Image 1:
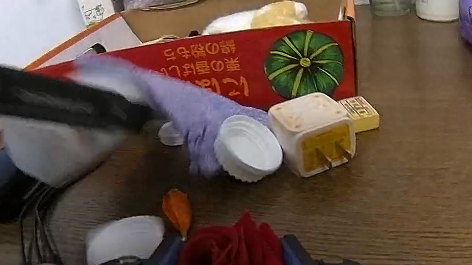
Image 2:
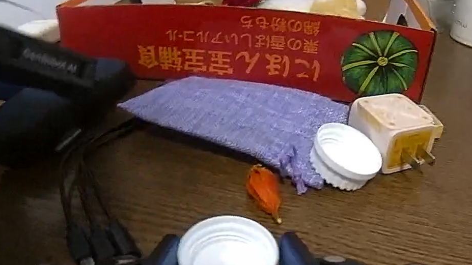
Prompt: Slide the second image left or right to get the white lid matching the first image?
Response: left

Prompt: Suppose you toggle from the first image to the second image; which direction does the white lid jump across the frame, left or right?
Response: right

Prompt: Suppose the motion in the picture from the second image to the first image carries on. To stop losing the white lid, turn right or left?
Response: left

